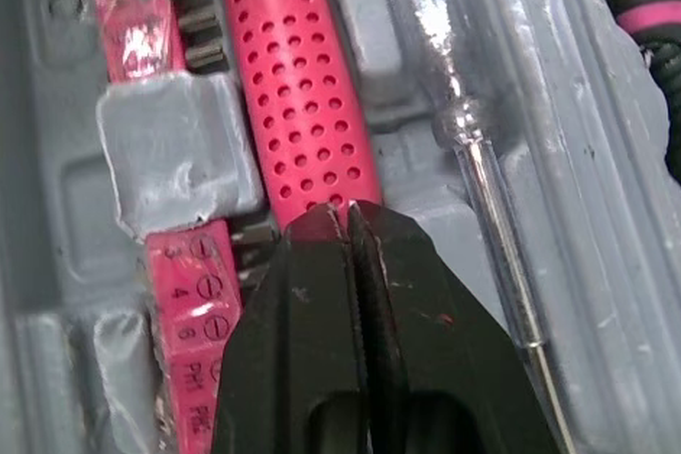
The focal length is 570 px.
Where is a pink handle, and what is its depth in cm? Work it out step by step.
Position in the image: (285, 45)
Opposite edges: (231, 39), (331, 14)
Size in the image = sqrt((331 - 231)**2 + (39 - 14)**2) = 103 px
Real size ~ 2.1 cm
Depth = focal length * real size / size in the image = 570 * 2.1 / 103 = 11.6 cm
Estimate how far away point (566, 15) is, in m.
0.106
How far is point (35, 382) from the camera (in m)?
0.113
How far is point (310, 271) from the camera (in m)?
0.073
